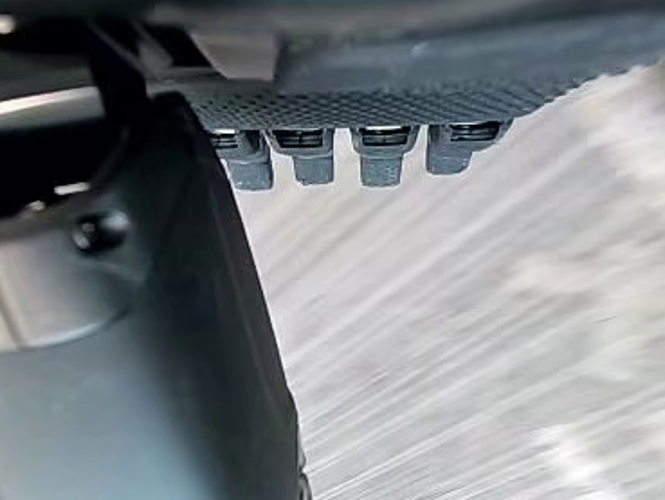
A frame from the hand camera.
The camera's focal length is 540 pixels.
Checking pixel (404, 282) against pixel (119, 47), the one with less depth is pixel (119, 47).
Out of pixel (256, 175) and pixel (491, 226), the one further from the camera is pixel (491, 226).
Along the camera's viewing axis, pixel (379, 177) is 0.151 m out.
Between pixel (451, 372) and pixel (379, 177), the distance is 0.536 m.
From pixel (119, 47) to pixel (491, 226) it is 0.560 m.
